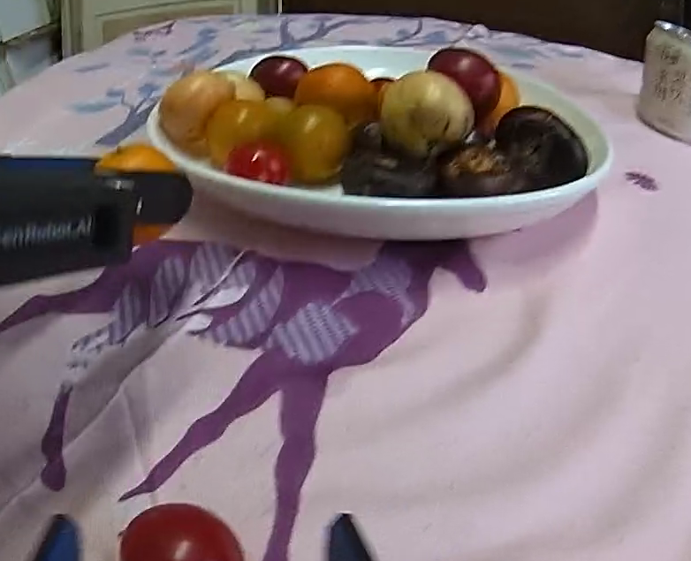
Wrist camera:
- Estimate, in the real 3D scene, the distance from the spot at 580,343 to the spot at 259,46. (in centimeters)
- 44.5cm.
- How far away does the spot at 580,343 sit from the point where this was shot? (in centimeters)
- 19.8cm.
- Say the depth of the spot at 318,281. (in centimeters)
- 22.0cm.
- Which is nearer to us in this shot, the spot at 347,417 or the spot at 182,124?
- The spot at 347,417.
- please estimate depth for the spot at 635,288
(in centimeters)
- 22.8cm.
